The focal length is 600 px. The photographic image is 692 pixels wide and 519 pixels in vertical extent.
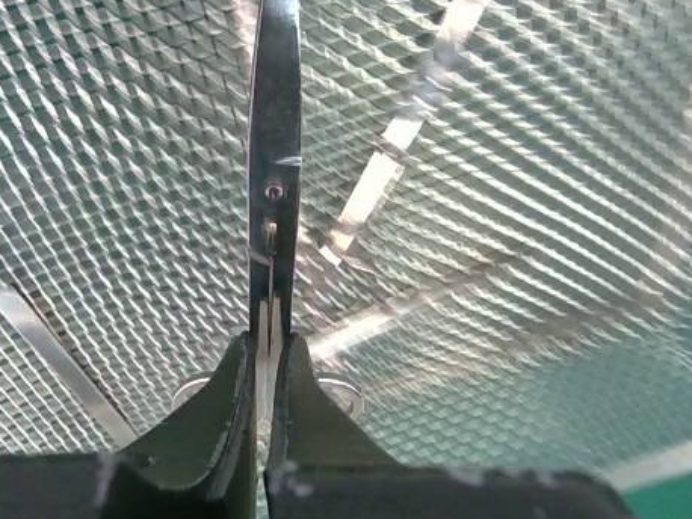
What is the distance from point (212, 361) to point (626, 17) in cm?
19.2

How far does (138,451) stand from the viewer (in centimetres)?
7.4

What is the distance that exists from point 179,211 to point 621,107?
0.527 feet

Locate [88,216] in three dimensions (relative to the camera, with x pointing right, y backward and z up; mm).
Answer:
(-83, -186, 14)

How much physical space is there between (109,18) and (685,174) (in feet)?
0.73

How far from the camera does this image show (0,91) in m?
0.16

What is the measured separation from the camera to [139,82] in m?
0.17

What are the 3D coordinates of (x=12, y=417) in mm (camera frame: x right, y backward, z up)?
(-134, -226, -64)

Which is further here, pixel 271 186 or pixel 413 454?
pixel 413 454

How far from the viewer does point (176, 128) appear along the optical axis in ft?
0.58

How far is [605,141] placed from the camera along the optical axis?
0.750 ft

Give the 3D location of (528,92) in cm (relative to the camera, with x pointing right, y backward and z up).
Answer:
(6.1, -20.7, 5.6)

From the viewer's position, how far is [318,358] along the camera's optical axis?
25.5 centimetres

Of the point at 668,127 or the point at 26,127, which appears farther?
the point at 668,127

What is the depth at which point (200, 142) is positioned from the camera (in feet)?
0.60

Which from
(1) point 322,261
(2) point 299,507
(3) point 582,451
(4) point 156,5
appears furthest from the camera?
(3) point 582,451

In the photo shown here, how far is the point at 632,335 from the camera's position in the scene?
11.70 inches

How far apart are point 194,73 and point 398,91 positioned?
64mm

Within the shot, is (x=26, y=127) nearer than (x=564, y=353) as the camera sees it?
Yes

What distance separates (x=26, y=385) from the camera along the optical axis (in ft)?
0.72

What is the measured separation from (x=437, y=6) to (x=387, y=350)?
143 mm

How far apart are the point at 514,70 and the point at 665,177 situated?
0.09 m

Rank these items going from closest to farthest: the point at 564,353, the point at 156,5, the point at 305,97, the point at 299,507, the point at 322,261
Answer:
the point at 299,507 → the point at 156,5 → the point at 305,97 → the point at 322,261 → the point at 564,353
